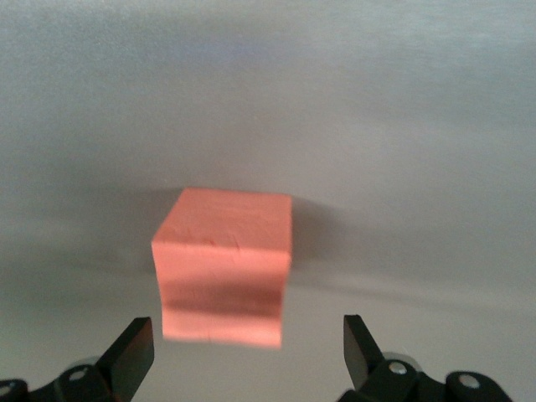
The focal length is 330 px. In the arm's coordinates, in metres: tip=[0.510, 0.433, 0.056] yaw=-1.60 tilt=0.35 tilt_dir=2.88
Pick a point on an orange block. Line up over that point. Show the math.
Orange block: at (222, 244)
Where the gripper would land: (248, 320)
Gap right in the picture ≈ -0.011 m
Gap up in the picture ≈ 0.042 m
Picture right, in the arm's axes = (cos(yaw), sin(yaw)) = (cos(-1.60), sin(-1.60)) = (-0.029, -1.000)
Picture up, in the arm's axes = (-sin(yaw), cos(yaw)) = (1.000, -0.029)
Move = gap right × picture right + gap up × picture up = -0.011 × (-0.029, -1.000) + 0.042 × (1.000, -0.029) = (0.042, 0.010) m
New position = tip + move = (0.510, 0.433) + (0.042, 0.010) = (0.552, 0.443) m
Distance to move = √(0.042² + 0.010²) = 0.043 m
Lined up already (within 0.02 m)? 0.043 ≥ 0.02, so no
